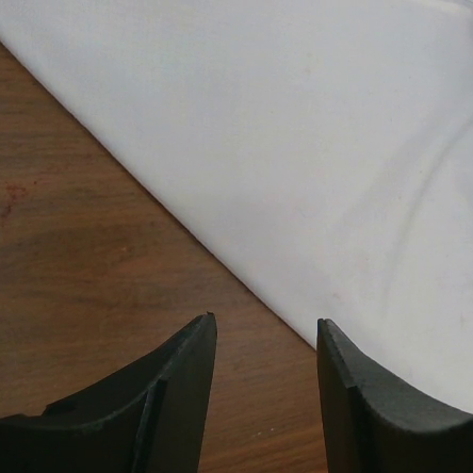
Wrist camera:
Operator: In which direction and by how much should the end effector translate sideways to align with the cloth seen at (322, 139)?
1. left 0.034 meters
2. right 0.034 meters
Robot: 2.
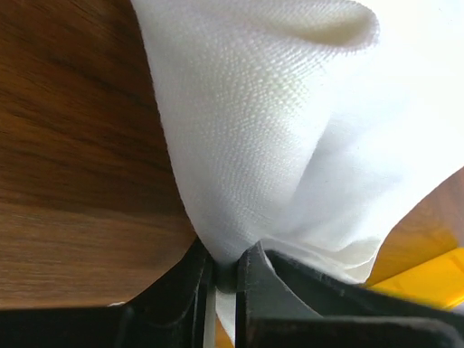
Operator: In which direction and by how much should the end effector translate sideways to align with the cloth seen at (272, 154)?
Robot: Right 0.015 meters.
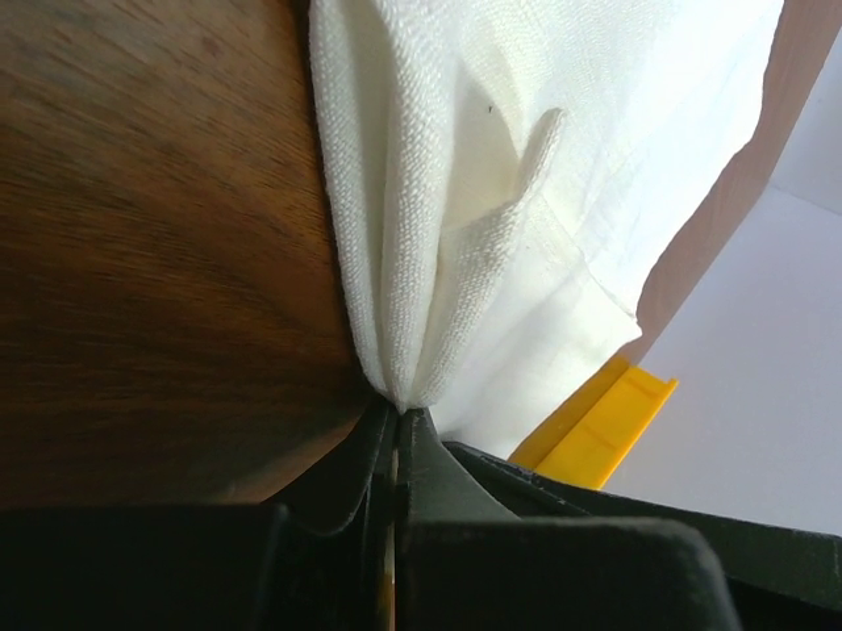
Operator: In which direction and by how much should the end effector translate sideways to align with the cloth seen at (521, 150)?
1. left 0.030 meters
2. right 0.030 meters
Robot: 2.
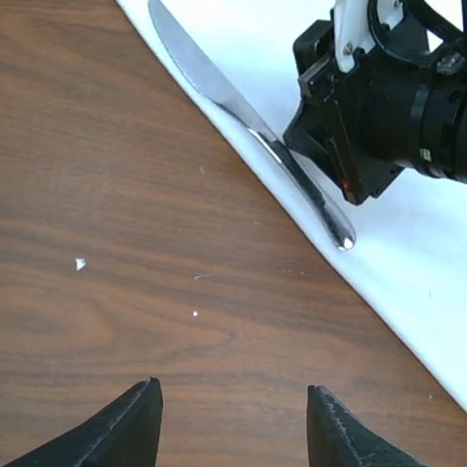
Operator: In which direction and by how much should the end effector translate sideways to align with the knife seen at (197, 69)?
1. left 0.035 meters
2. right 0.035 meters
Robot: 1.
